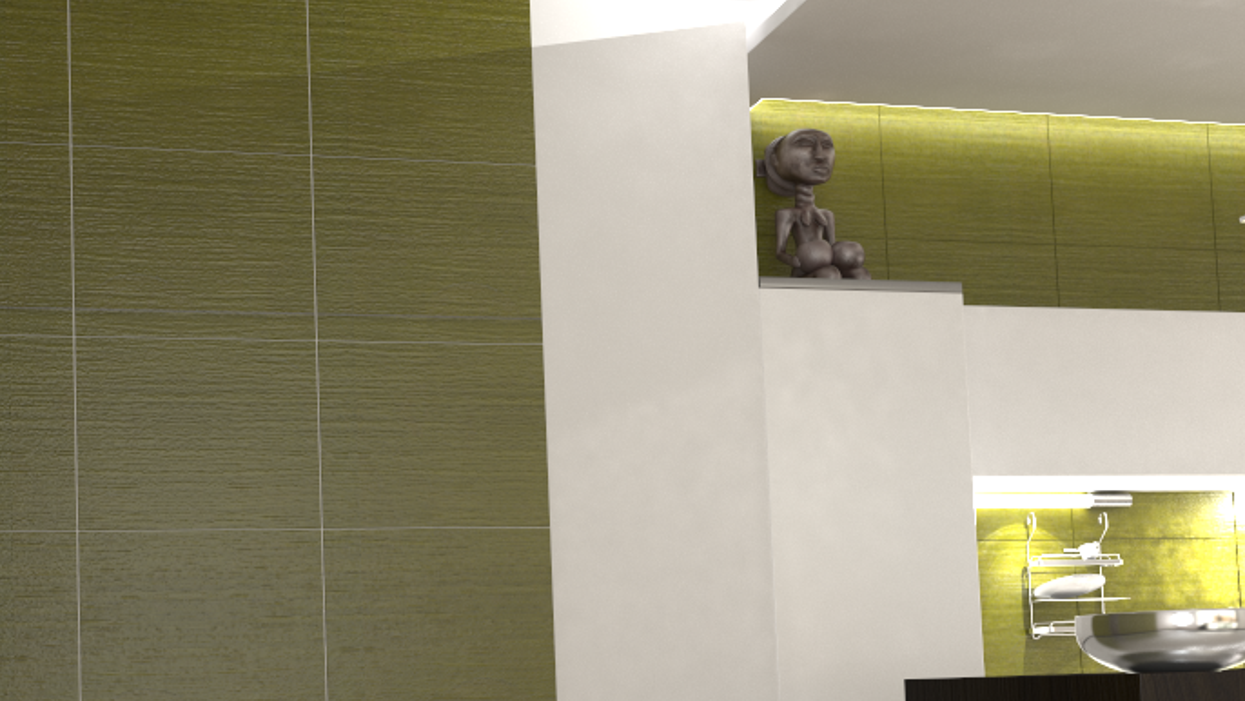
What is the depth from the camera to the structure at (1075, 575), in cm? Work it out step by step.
Edge pixels: (1033, 511), (1033, 639)
Real size across the line of sight: about 34.8 cm
Apparent size = 639 - 511 = 128 px
Focal length: about 1610 px
Distance from the camera = focal length * real size / apparent size = 1610 * 34.8 / 128 = 437.7 cm
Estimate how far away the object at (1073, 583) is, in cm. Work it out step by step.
Edge pixels: (1039, 585), (1104, 584)
Real size across the line of sight: about 17.6 cm
Apparent size = sqrt((1104 - 1039)^2 + (585 - 584)^2) = 65 px
Distance from the camera = focal length * real size / apparent size = 1610 * 17.6 / 65 = 435.9 cm
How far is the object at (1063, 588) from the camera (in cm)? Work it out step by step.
Edge pixels: (1031, 590), (1104, 584)
Real size across the line of sight: about 19.6 cm
Apparent size = sqrt((1104 - 1031)^2 + (590 - 584)^2) = 73 px
Distance from the camera = focal length * real size / apparent size = 1610 * 19.6 / 73 = 432.3 cm
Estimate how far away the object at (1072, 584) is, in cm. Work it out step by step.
Edge pixels: (1031, 590), (1104, 585)
Real size across the line of sight: about 19.6 cm
Apparent size = sqrt((1104 - 1031)^2 + (590 - 585)^2) = 73 px
Distance from the camera = focal length * real size / apparent size = 1610 * 19.6 / 73 = 432.3 cm
